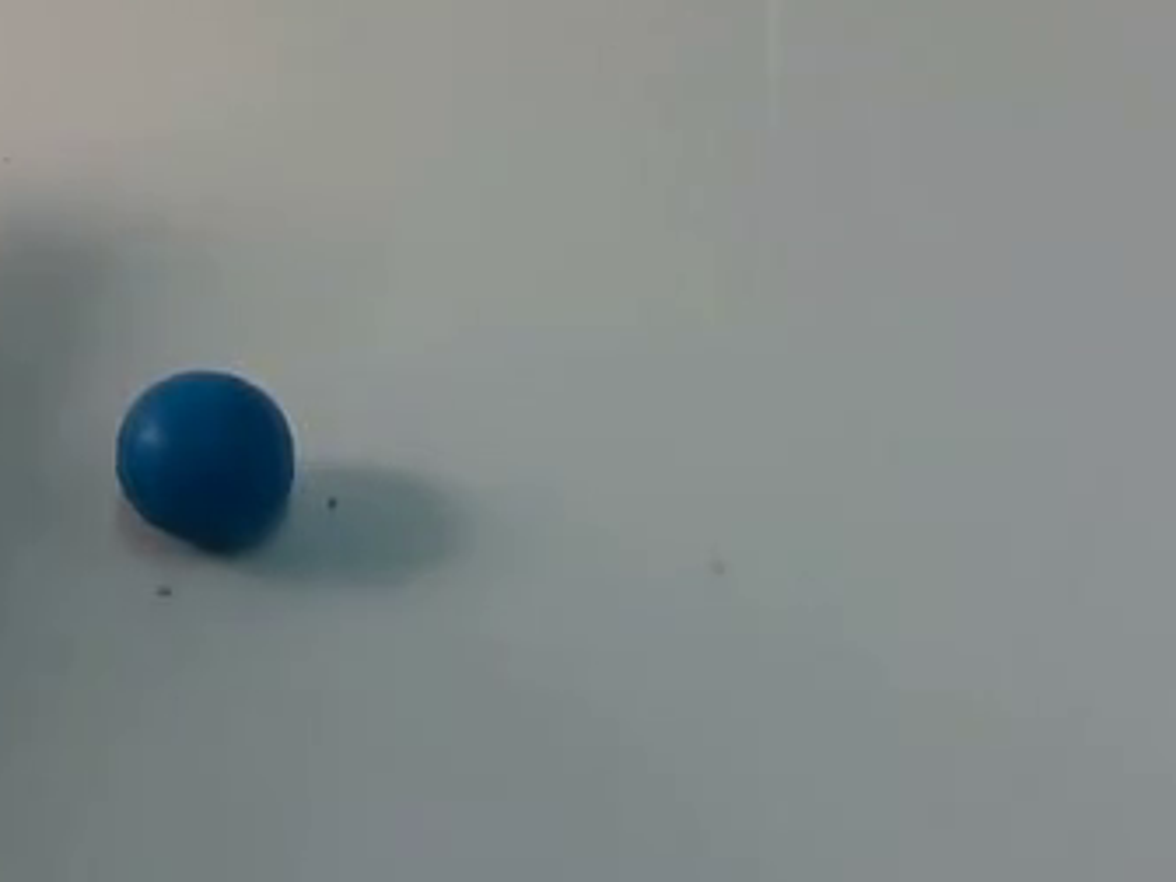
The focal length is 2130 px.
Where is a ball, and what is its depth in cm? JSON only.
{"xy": [204, 456], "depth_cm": 50.6}
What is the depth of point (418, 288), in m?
0.600
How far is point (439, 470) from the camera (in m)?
0.549
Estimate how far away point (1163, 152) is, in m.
0.625
